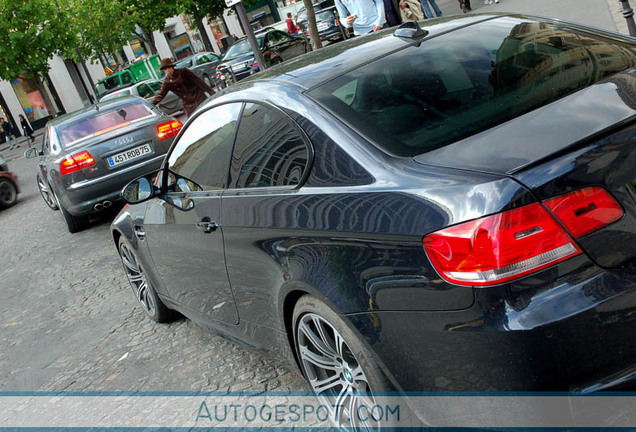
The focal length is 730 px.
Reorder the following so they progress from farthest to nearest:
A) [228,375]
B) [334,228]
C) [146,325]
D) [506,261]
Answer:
[146,325] → [228,375] → [334,228] → [506,261]

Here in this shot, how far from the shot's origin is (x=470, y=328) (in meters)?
2.18

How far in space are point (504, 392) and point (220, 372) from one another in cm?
255

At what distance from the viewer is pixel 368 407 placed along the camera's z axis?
273 cm

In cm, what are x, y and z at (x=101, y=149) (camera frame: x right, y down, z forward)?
(-284, -87, 959)

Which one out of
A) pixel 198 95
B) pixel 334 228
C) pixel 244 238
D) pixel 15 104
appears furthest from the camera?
pixel 15 104

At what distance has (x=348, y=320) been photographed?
2598mm

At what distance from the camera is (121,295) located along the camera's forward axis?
6820mm

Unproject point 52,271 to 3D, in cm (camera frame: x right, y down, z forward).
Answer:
(-319, 67, 876)

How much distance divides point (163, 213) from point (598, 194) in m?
2.75

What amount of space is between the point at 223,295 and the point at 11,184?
46.4ft

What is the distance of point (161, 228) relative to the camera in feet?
14.3

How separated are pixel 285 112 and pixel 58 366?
11.0ft

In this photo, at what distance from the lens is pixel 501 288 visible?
2137 millimetres

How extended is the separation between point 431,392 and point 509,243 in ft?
1.85

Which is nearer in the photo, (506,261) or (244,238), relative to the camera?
(506,261)

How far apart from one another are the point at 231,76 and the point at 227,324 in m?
22.4

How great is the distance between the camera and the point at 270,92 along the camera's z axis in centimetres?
328

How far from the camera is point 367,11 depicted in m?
9.47

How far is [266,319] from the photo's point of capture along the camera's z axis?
3.36m

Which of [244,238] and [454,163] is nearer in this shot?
[454,163]

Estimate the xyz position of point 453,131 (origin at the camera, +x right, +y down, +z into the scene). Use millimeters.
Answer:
(491, -306, 2646)

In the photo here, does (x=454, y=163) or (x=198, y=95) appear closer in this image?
(x=454, y=163)
